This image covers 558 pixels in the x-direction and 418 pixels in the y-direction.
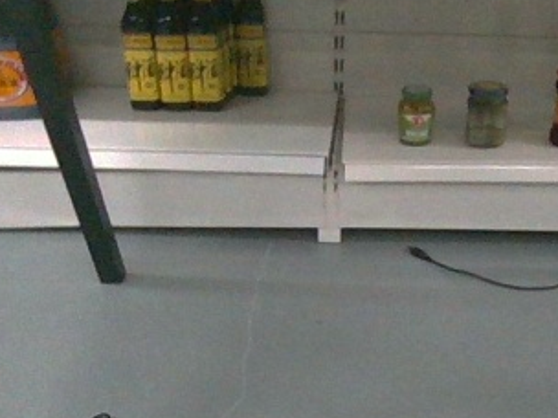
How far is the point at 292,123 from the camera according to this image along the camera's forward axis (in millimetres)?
1413

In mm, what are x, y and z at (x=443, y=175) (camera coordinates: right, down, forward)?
(276, -57, 1237)

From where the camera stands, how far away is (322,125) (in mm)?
1401

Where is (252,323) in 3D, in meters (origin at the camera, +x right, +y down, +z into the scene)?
(-0.039, 0.173, 1.118)

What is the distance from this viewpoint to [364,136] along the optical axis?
1.368 m

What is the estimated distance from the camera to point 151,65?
1.434 m

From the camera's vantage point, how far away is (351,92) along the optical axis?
5.233 ft

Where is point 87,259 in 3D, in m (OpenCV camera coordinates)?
(-0.325, 0.089, 1.312)

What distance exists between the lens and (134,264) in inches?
50.71

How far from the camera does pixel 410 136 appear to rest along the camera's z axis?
4.286 ft

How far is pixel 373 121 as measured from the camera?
4.697ft

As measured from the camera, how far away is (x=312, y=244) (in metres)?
1.339
